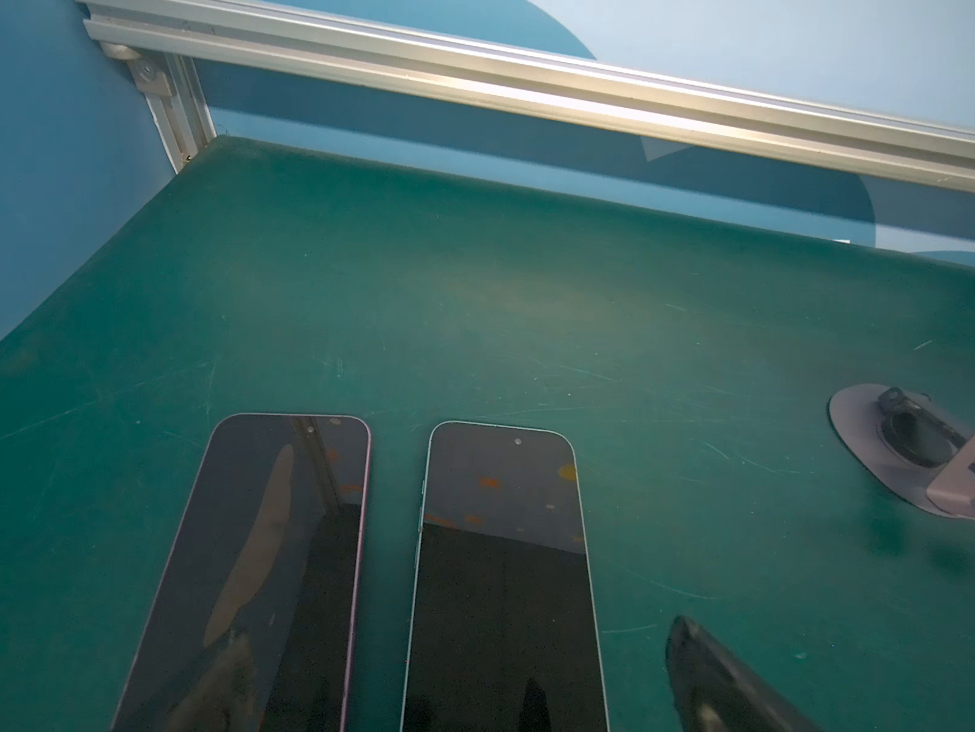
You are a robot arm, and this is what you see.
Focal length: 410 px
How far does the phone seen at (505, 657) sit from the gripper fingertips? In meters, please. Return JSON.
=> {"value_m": 0.069}
